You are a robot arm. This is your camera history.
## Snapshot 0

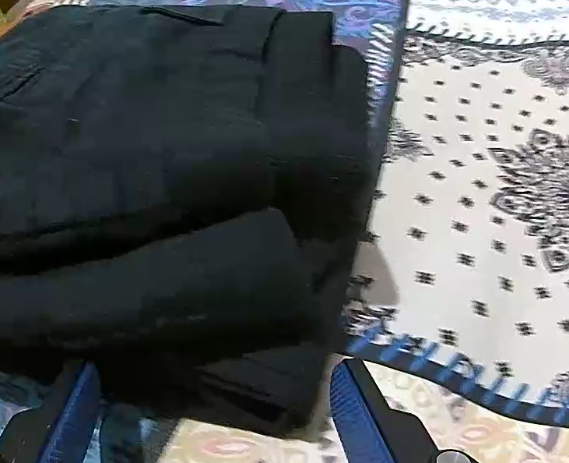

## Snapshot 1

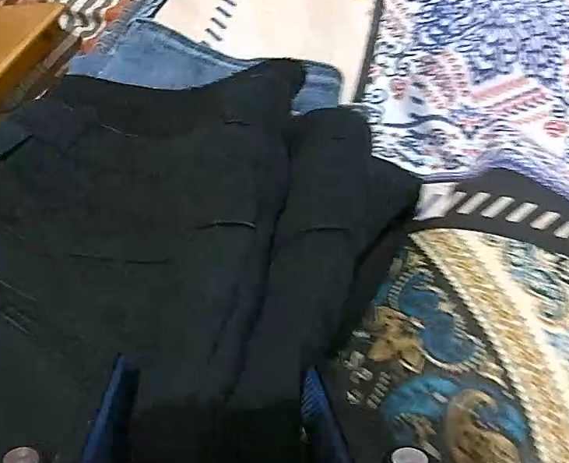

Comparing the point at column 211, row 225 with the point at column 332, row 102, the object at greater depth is the point at column 332, row 102.
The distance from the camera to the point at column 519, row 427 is 0.118 m.
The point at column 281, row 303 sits 0.134 m from the camera.
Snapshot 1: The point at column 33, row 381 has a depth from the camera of 0.130 m.
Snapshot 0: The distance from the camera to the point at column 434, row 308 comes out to 0.163 m.
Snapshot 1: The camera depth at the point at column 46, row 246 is 0.157 m.
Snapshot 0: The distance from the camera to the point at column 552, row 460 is 0.130 m.
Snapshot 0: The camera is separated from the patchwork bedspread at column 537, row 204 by 0.214 m.
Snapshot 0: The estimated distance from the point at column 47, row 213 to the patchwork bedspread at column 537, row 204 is 0.213 m.
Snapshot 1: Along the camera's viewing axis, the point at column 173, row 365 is 0.120 m out.
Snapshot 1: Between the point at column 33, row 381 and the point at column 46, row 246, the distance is 0.050 m.
